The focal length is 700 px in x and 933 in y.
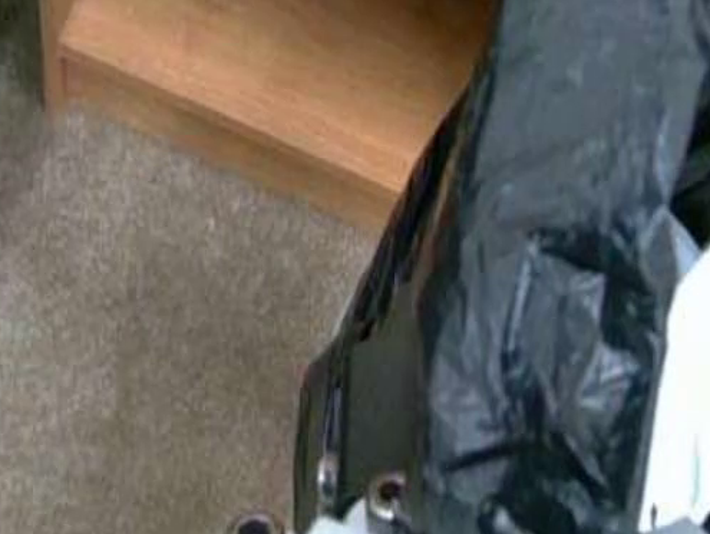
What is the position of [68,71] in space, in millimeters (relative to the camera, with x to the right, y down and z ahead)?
(-225, -114, 564)

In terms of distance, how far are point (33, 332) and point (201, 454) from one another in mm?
139

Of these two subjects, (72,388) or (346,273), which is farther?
(346,273)

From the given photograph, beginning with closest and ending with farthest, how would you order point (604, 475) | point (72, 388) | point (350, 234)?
1. point (604, 475)
2. point (72, 388)
3. point (350, 234)

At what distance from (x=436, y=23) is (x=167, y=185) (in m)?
0.269

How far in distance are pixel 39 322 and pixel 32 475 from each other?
87 mm

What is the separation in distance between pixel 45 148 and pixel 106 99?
0.057 meters

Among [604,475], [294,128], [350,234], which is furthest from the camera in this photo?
[350,234]

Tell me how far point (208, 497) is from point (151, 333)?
0.348 feet

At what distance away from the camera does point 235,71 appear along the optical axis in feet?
1.880

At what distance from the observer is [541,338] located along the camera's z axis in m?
0.075

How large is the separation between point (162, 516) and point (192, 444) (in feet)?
0.150

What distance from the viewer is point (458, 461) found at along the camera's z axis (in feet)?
0.245

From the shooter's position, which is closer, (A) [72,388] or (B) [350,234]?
(A) [72,388]

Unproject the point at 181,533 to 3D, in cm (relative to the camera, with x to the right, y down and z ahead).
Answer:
(-12.5, 14.4, 50.1)

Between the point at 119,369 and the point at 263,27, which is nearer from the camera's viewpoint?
the point at 119,369

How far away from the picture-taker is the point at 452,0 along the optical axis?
675 millimetres

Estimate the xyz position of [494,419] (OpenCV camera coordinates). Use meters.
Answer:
(0.015, 0.012, 0.074)

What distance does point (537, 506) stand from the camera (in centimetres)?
7.3

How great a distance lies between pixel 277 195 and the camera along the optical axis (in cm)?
62.4

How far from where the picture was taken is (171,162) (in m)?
0.603

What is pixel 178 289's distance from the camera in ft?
1.858

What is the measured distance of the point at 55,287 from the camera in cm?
53.6
